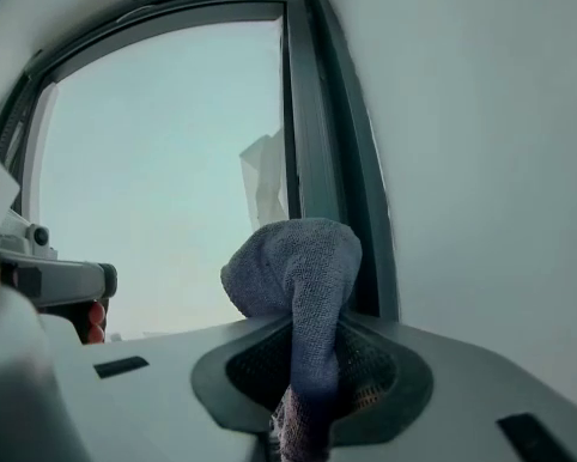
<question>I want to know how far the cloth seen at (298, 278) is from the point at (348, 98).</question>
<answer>16.1 cm</answer>
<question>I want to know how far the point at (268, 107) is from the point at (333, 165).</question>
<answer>25.8 cm</answer>
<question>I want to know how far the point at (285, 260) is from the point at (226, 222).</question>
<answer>22.9 cm</answer>
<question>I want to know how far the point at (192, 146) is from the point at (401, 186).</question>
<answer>35.6 cm</answer>
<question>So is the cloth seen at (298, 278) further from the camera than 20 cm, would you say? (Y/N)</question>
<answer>N</answer>
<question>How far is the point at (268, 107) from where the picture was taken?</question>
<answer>31.5 cm</answer>
